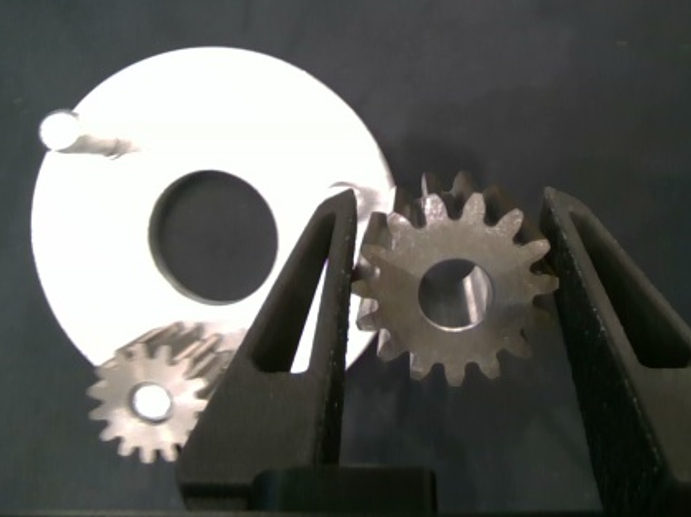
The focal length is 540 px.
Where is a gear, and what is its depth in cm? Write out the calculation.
Position in the image: (435, 299)
Edges: (412, 376), (491, 189)
Span in pixels = √((491 - 412)² + (376 - 189)²) = 203 px
True span ≈ 4.2 cm
Depth = focal length × true span / span in pixels = 540 × 4.2 / 203 = 11.2 cm
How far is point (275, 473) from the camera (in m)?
0.060
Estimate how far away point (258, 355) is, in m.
0.080
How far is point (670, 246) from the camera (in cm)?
20.1
